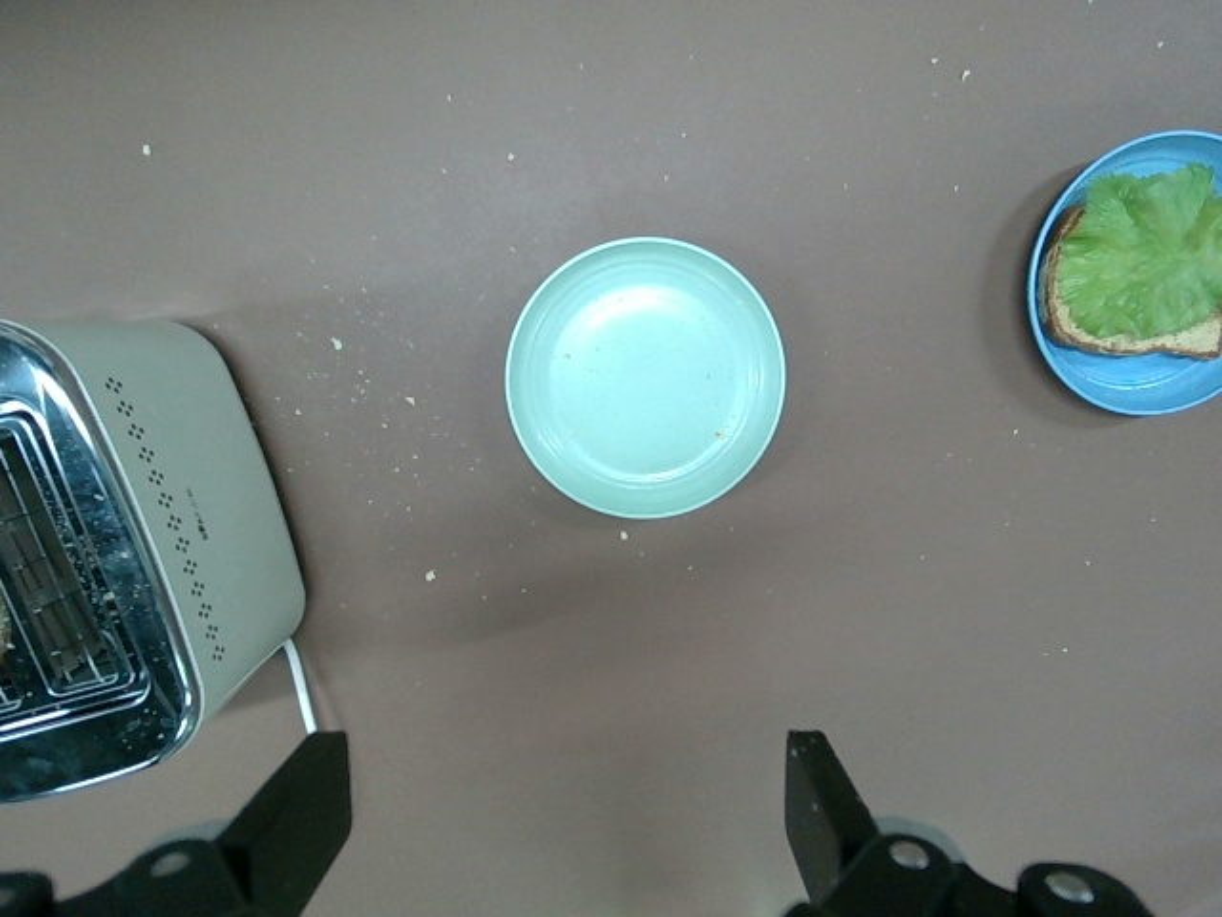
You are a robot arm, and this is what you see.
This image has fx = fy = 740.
How far away from the viewer does the ruffled lettuce leaf sit? (in m)
0.515 meters
How far apart are the ruffled lettuce leaf at column 1144, row 260 and the toaster at column 191, row 497 in real space, point to point? (in m)
0.644 meters
Looking at the pale green plate at column 644, row 379, how wide is it? (in m)
0.200 meters
Could you check which is nearer to the camera, the blue plate at column 1133, row 394 or the toaster?
the toaster
